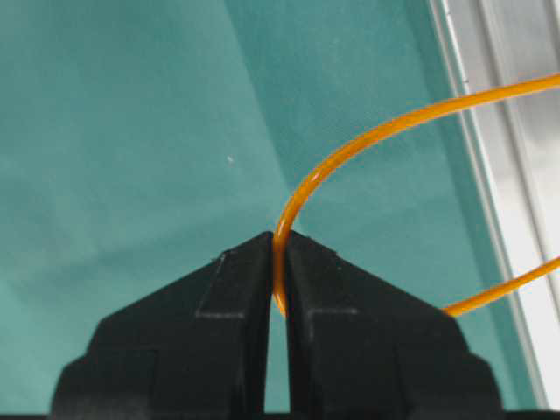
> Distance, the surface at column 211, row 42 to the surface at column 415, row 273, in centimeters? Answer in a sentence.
Between the surface at column 211, row 42 and the surface at column 415, row 273, the distance is 16.4 cm.
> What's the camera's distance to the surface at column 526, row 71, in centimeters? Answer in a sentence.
The surface at column 526, row 71 appears at a camera distance of 25.7 cm.
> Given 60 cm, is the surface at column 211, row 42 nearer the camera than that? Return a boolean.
True
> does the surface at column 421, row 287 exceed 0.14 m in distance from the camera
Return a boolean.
True
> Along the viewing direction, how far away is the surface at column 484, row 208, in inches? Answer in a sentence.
The surface at column 484, row 208 is at a depth of 11.7 in.
